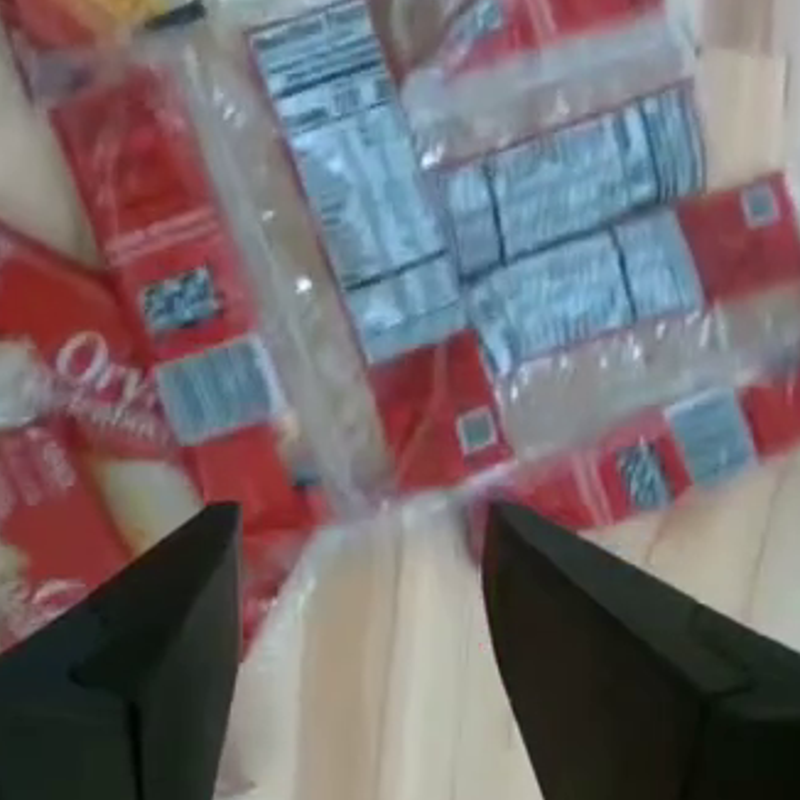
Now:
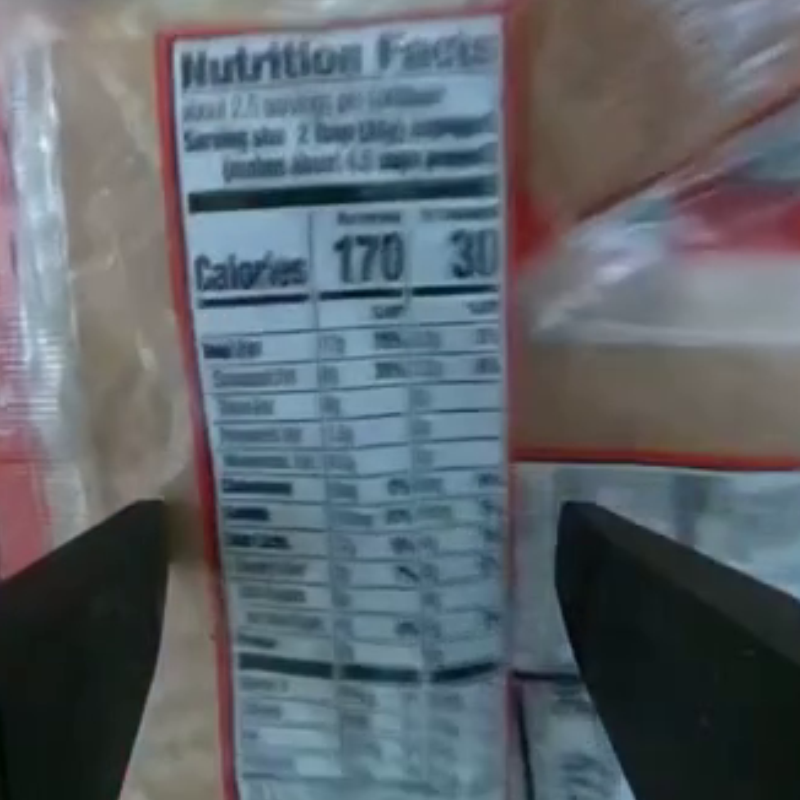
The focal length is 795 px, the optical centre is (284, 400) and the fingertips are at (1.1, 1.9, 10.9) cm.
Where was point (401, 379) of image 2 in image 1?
[372, 144]
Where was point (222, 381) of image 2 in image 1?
[307, 165]
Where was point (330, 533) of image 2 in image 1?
[367, 215]
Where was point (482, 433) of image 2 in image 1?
[407, 159]
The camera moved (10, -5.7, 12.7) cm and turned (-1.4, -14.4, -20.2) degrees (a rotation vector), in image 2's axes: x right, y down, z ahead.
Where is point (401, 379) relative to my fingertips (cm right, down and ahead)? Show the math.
Same point in image 1: (372, 144)
Lens distortion: small
Corrected for the turn = (372, 144) rotated by (1.4, 14.4, 20.2) degrees = (679, 189)
Disparity in x = 679 − 401 = 278 px
Pixels from centre = 679 − 284 = 395 px
Depth = (focal length × move right − pixels from centre × move ahead) / disparity = (795 × 10 − 395 × 12.7) / 278 = (7950 − 5016.5) / 278 = 2933.5 / 278 = 10.6 cm
Right of the camera = (x − centre x) × depth / focal length = (401 − 284) × 10.6 / 795 = 1.6 cm
Down from the camera = (y − centre y) × depth / focal length = (379 − 400) × 10.6 / 795 = -0.3 cm
From the fingertips = (right, down, depth) − fingertips = (1.6, -0.3, 10.6) − (1.1, 1.9, 10.9) = (0.5, -2.2, -0.3) cm
Between the fingers? no
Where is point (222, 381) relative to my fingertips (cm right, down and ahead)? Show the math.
Same point in image 1: (307, 165)
Lens distortion: small
Corrected for the turn = (307, 165) rotated by (1.4, 14.4, 20.2) degrees = (600, 191)
Disparity in x = 600 − 222 = 378 px
Pixels from centre = 600 − 284 = 316 px
Depth = (focal length × move right − pixels from centre × move ahead) / disparity = (795 × 10 − 316 × 12.7) / 378 = (7950 − 4013.2) / 378 = 3936.8 / 378 = 10.4 cm
Right of the camera = (x − centre x) × depth / focal length = (222 − 284) × 10.4 / 795 = -0.8 cm
Down from the camera = (y − centre y) × depth / focal length = (381 − 400) × 10.4 / 795 = -0.2 cm
From the fingertips = (right, down, depth) − fingertips = (-0.8, -0.2, 10.4) − (1.1, 1.9, 10.9) = (-1.9, -2.1, -0.5) cm
Between the fingers? no
